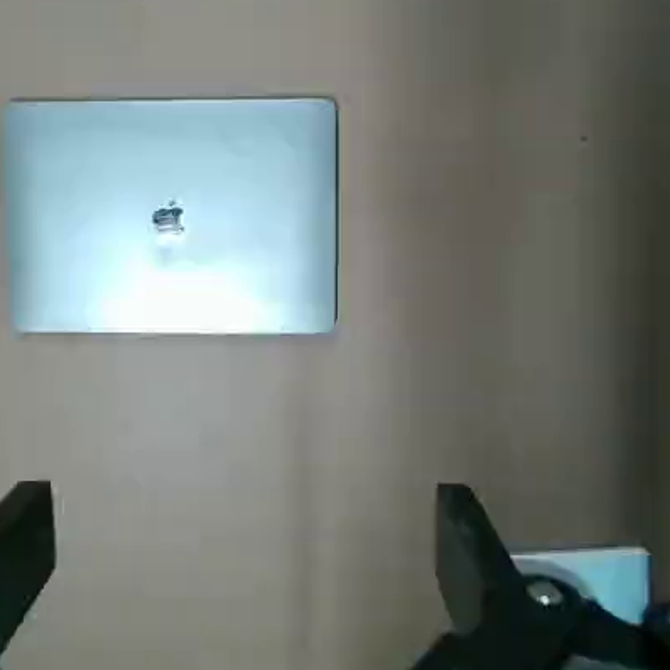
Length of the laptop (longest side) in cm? 31.0 centimetres
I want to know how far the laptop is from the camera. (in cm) 60.6 centimetres
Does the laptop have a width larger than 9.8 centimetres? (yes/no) yes
